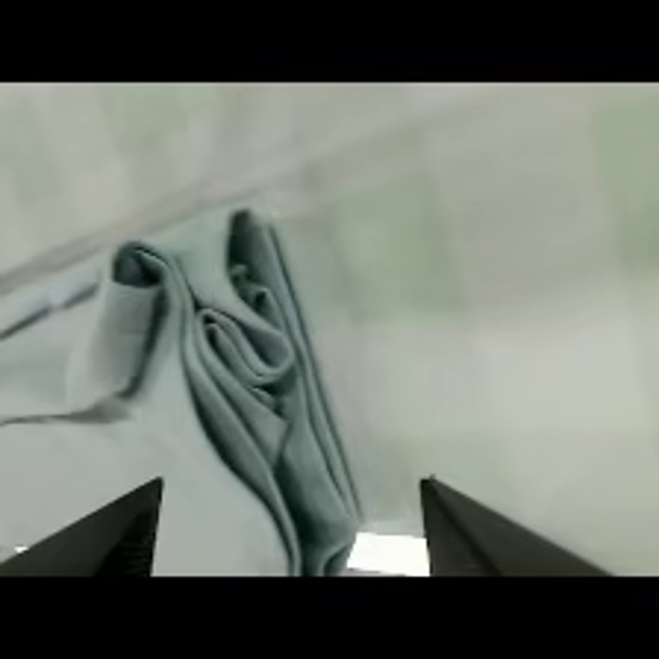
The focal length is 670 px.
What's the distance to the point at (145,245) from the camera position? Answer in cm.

26.9 centimetres

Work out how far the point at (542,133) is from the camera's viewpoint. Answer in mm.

166 millimetres

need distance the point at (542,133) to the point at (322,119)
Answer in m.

0.066 metres

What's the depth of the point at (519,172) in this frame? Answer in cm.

17.3 centimetres

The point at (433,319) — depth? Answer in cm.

20.8 centimetres

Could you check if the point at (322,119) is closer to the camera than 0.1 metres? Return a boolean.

false

